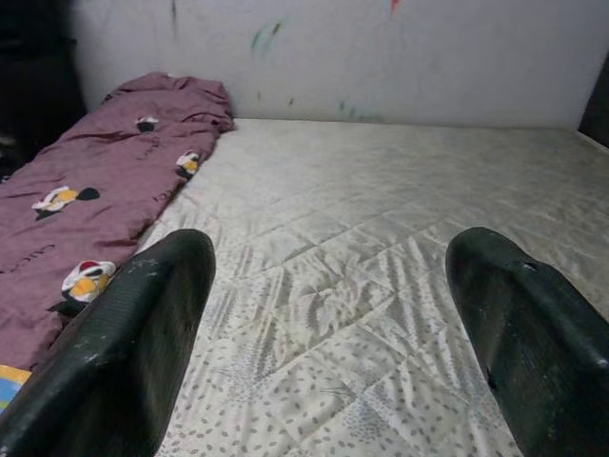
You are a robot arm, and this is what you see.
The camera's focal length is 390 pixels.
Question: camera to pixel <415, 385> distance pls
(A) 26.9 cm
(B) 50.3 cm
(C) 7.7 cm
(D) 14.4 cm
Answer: (B) 50.3 cm

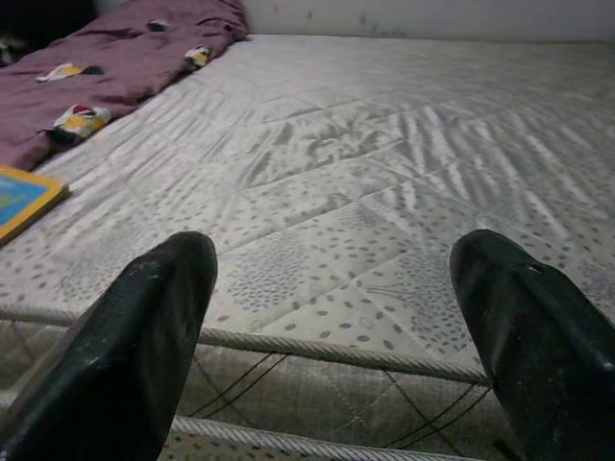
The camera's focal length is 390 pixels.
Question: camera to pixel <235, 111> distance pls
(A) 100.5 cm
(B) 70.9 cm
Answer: (B) 70.9 cm

